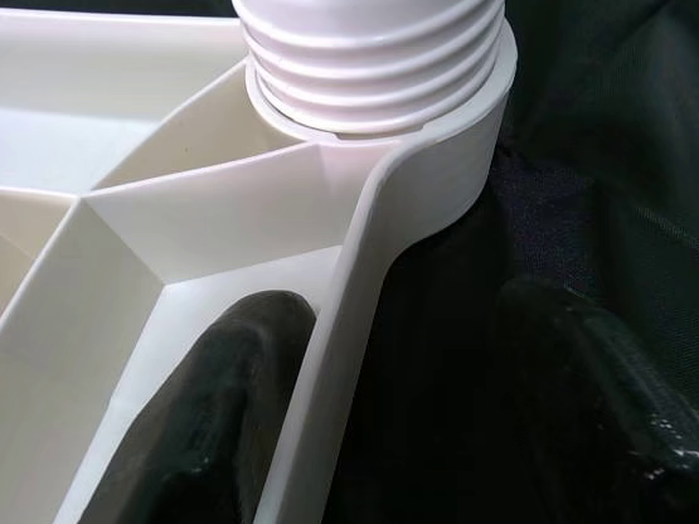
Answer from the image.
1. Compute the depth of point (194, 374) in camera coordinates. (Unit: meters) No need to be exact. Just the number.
0.07
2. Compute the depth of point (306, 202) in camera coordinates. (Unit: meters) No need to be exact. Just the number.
0.12
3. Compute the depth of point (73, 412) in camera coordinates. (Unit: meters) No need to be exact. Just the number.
0.11
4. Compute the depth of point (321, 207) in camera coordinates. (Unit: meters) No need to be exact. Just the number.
0.12
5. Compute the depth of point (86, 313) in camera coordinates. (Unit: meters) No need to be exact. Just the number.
0.11
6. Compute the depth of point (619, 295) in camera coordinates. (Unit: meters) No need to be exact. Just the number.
0.12
